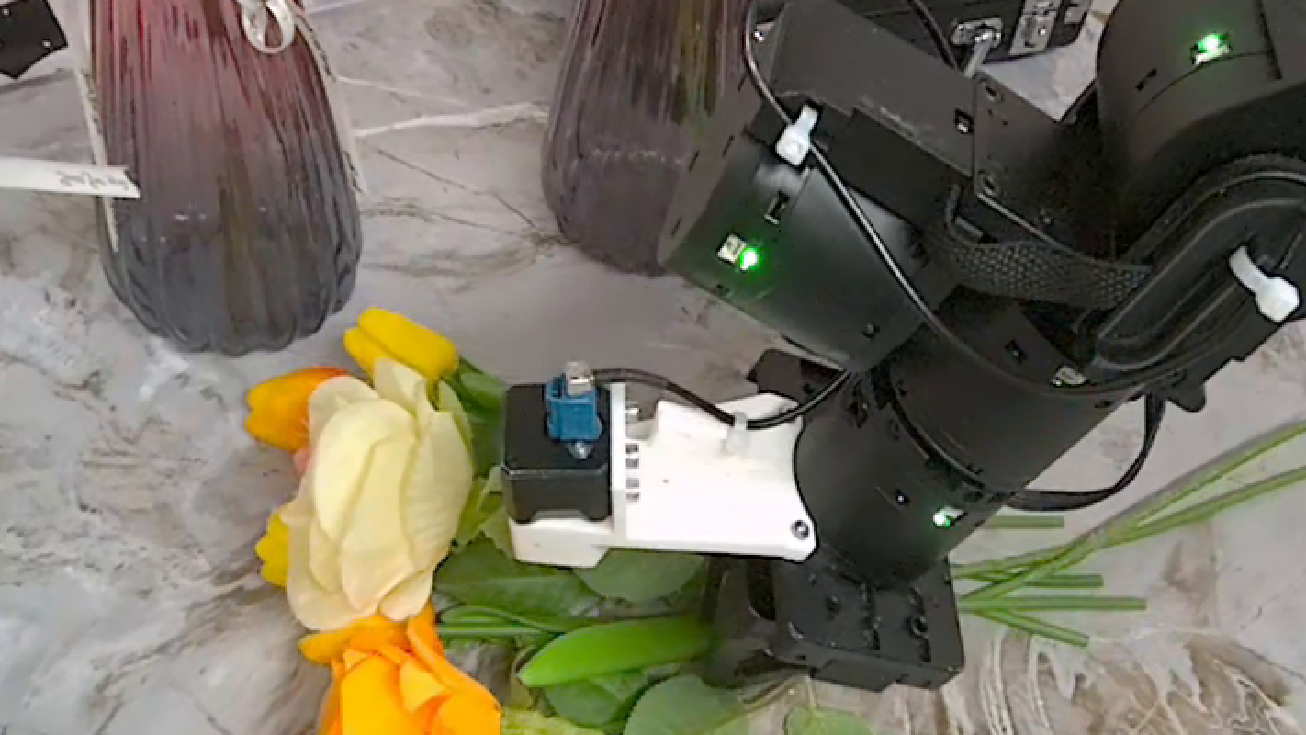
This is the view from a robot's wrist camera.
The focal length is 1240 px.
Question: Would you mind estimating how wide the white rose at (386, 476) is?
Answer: 51 millimeters

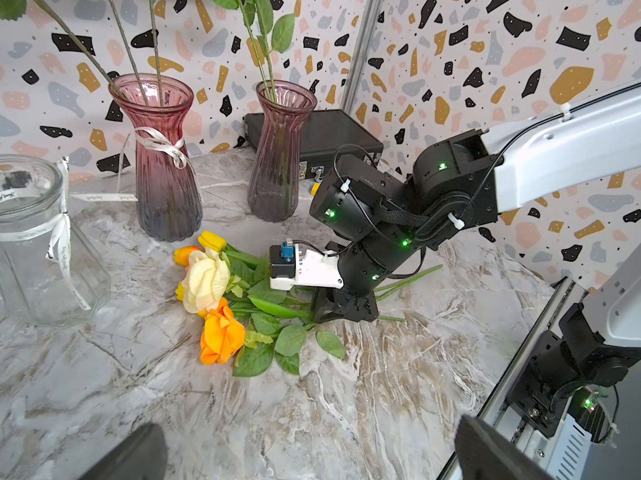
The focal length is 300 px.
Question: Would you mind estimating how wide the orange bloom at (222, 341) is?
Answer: 50 millimeters

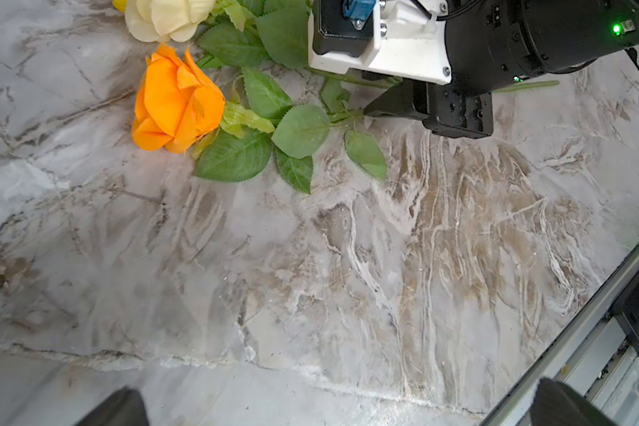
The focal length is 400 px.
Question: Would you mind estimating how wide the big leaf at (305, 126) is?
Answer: 37 millimeters

